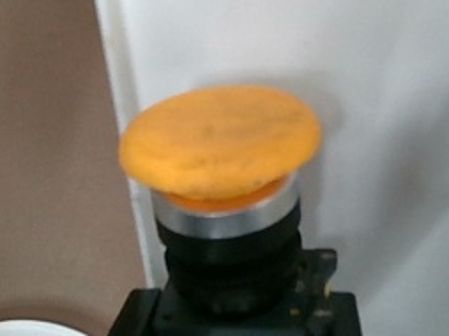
Q: What distance separates the orange-yellow-capped button @ 209,144 from the camera, in inches?
A: Measured from the camera, the orange-yellow-capped button @ 209,144 is 4.4 in away.
Q: how wide the orange-yellow-capped button @ 209,144 is, in inches?
A: The real width of the orange-yellow-capped button @ 209,144 is roughly 1.3 in.
